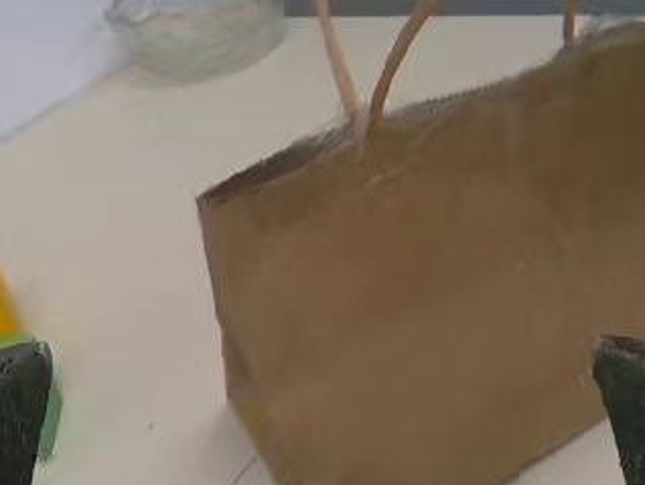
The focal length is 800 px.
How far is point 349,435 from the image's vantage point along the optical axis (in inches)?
10.08

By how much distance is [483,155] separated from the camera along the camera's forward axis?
26.4cm

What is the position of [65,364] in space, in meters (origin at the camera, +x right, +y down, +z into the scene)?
(-0.132, 0.063, 0.398)

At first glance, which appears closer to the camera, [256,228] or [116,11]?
[256,228]

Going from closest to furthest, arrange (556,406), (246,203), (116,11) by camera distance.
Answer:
(246,203), (556,406), (116,11)

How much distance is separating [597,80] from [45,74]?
0.580 m

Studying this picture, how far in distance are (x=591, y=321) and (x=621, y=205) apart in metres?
0.042

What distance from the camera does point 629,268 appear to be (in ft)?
0.981

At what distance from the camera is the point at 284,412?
248mm

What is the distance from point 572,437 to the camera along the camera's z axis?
30.3 cm

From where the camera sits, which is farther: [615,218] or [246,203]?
[615,218]

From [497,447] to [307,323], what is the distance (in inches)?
3.42

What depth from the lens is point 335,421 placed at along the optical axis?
254 mm

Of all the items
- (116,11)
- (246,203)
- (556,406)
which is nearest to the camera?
(246,203)

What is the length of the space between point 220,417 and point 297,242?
0.135 metres

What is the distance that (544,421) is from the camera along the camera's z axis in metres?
0.289

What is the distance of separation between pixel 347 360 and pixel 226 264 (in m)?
0.052

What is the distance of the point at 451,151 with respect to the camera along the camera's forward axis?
258 mm

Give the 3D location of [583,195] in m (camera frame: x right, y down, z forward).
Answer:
(0.089, -0.015, 0.284)

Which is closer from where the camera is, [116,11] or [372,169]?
[372,169]

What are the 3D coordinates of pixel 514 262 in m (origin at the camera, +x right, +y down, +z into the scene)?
(0.064, 0.008, 0.277)

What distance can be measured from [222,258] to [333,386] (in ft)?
0.186

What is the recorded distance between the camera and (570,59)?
26.5cm
